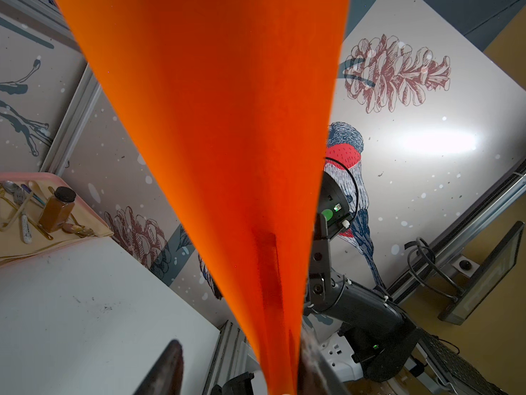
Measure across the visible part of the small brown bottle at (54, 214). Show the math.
Actual size ≈ 11.5 cm
Edge pixels: (47, 231), (68, 188)
Size in pixels = √((68 − 47)² + (231 − 188)²) = 48 px
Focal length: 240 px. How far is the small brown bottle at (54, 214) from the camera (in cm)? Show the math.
Depth = focal length × actual size / size in pixels = 240 × 11.5 / 48 = 57.5 cm
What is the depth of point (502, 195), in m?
0.569
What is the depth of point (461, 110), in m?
0.577
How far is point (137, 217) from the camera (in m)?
0.780
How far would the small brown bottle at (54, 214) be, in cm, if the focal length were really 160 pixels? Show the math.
Depth = focal length × actual size / size in pixels = 160 × 11.5 / 48 = 38.3 cm
